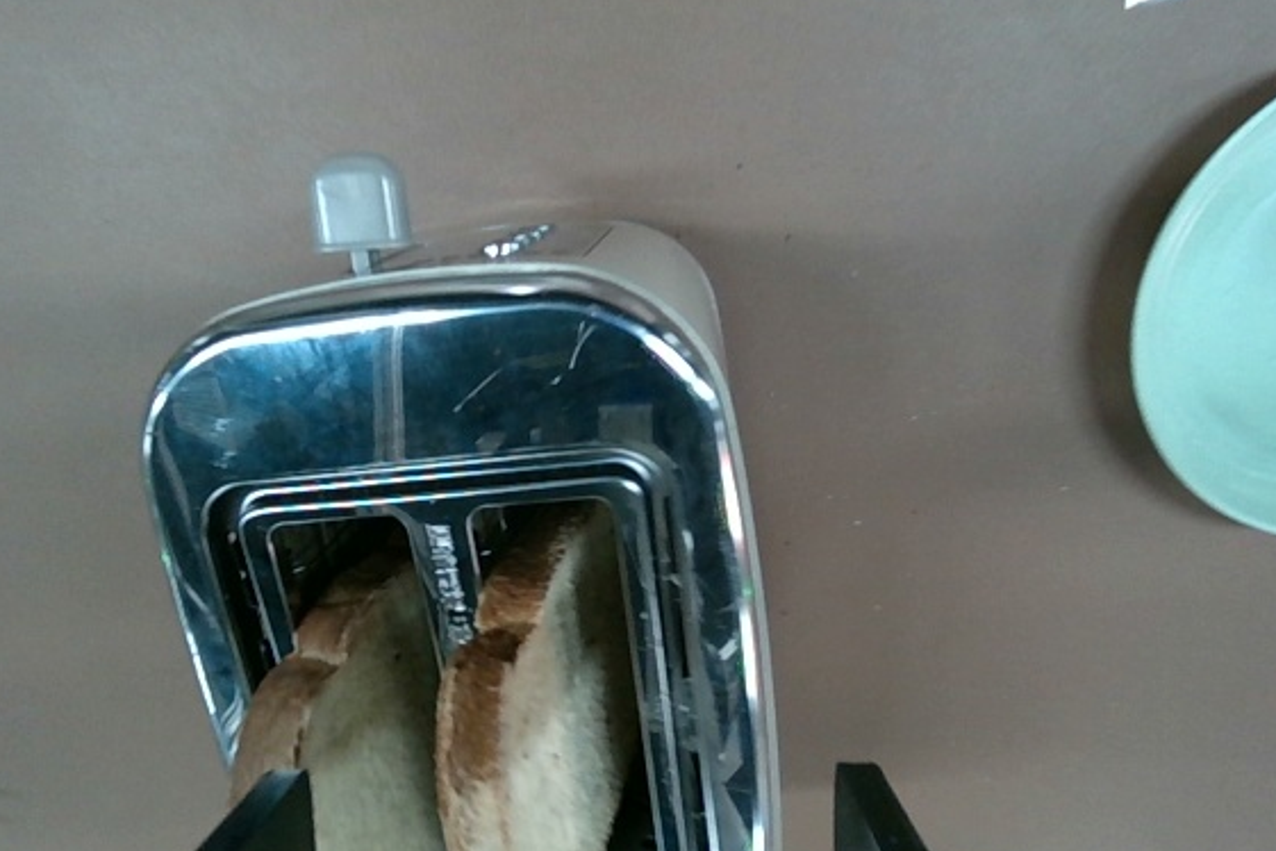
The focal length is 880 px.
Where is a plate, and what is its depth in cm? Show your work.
Pixel: (1247, 294)
Opposite edges: (1244, 128), (1244, 522)
Size in the image = 522 - 128 = 394 px
Physical size ≈ 16.4 cm
Distance from the camera = focal length * physical size / size in the image = 880 * 16.4 / 394 = 36.6 cm
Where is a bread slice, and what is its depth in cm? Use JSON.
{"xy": [540, 738], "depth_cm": 21.2}
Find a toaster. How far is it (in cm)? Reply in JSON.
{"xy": [487, 374], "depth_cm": 20.3}
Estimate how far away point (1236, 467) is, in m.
0.378
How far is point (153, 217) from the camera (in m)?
0.375
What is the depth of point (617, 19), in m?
0.344
